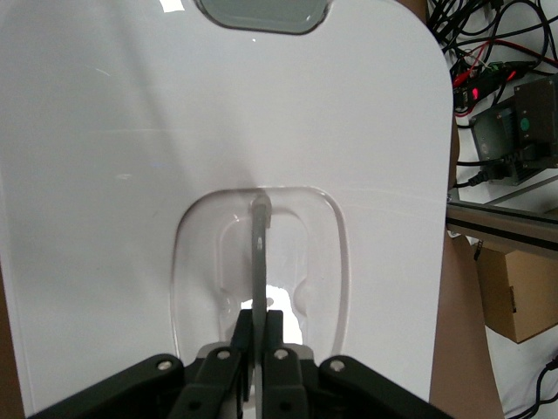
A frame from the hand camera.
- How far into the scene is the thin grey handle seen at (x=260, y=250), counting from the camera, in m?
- around 0.159 m
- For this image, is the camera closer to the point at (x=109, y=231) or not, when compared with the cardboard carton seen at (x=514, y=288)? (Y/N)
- Y
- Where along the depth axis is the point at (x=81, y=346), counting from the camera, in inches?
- around 6.2 in
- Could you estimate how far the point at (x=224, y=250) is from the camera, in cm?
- around 17.1 cm
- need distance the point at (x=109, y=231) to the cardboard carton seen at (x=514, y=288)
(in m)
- around 0.612 m
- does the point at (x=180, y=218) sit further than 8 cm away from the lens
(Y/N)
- Y
